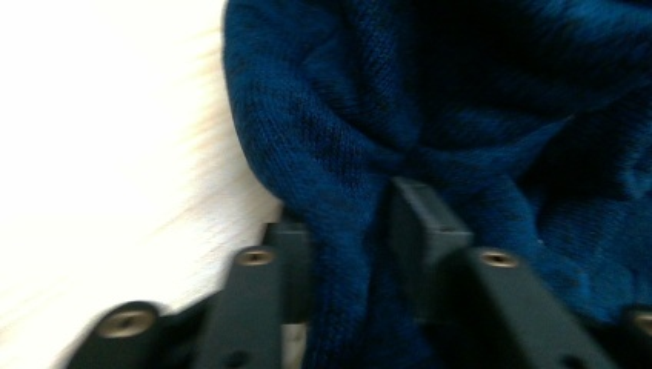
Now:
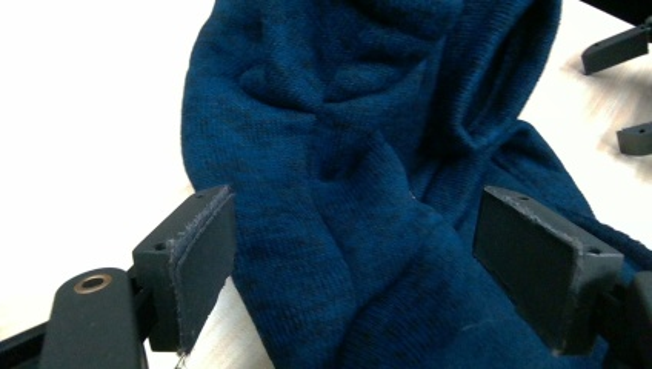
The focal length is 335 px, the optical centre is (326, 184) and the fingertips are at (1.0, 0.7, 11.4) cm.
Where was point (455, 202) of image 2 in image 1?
[588, 249]
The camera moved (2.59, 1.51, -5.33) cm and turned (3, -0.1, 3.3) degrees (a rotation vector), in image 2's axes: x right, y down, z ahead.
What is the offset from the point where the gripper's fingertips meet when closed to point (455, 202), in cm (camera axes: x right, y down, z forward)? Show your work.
Match in image 1: (588, 249)
Lens distortion: small
With the camera's turn undone = (588, 249) rotated by (-3, 0.1, -3.3) degrees = (596, 252)
Parallax in x = 596 - 455 = 141 px
Pixels from centre = 596 - 326 = 270 px
Depth = (focal length * move right - pixels from centre * move ahead) / parallax = (335 * 2.59 - 270 * (-5.33)) / 141 = (867.65 - (-1439.1)) / 141 = 2306.75 / 141 = 16.4 cm
Right of the camera = (x - centre x) * depth / focal length = (455 - 326) * 16.4 / 335 = 6.3 cm
Down from the camera = (y - centre y) * depth / focal length = (202 - 184) * 16.4 / 335 = 0.9 cm
Offset = (right, down, depth) - fingertips = (6.3, 0.9, 16.4) - (1.0, 0.7, 11.4) = (5.3, 0.2, 5.0) cm
Would closing now pinch that exact spot? no
